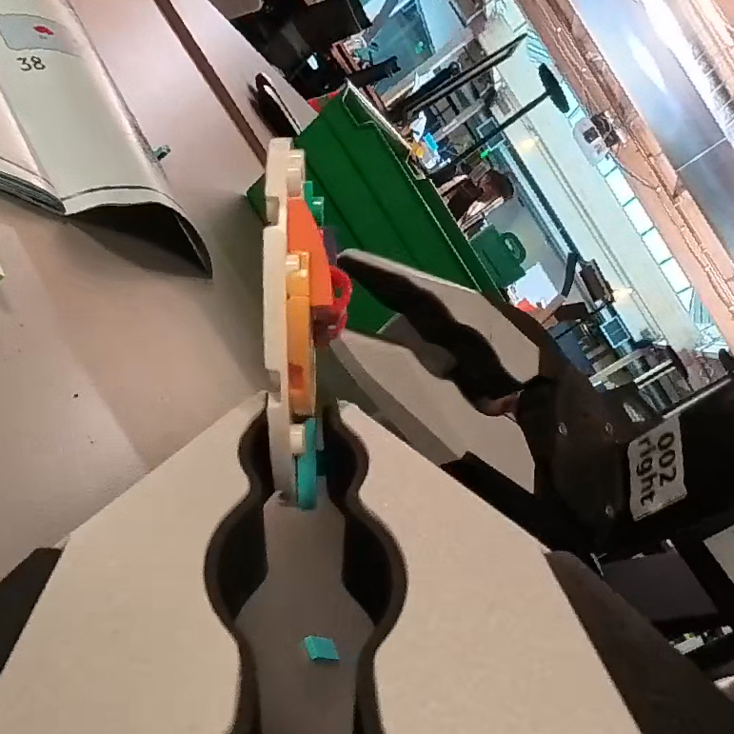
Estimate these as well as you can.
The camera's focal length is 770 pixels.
[request] Could you work out the distance between the surface at x=62, y=442 and the surface at x=191, y=328 (inches)? Digits only.
[reply] 5.2
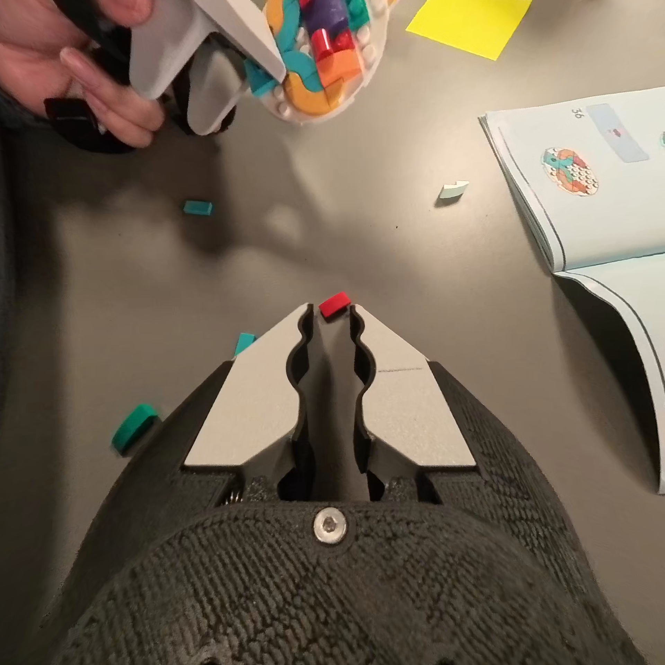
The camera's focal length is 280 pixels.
[request] Could you work out the distance between the surface at x=568, y=110 and the surface at x=347, y=52 (inches)? Digits only.
[reply] 7.5
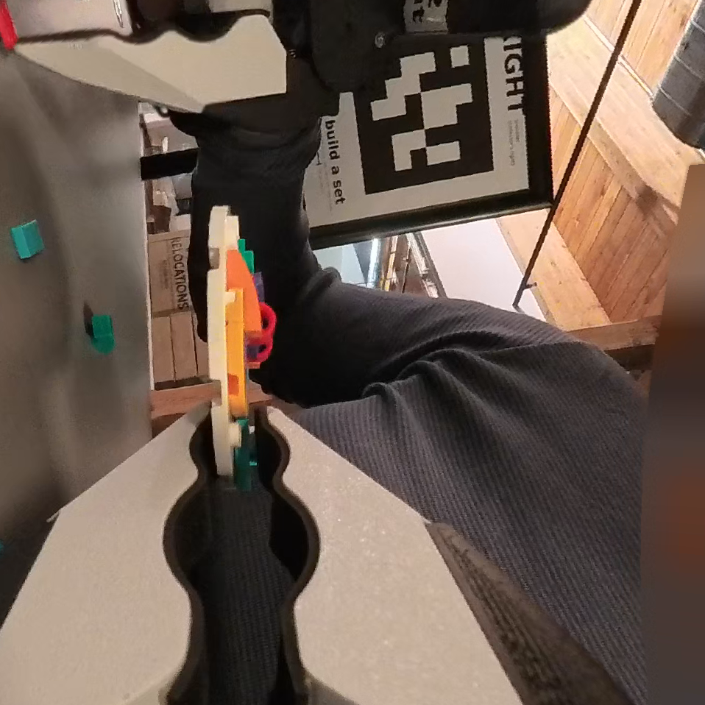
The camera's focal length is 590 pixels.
[request] Could you work out the distance between the surface at x=702, y=33 and the surface at x=436, y=48 (inches)? Digits only.
[reply] 95.8
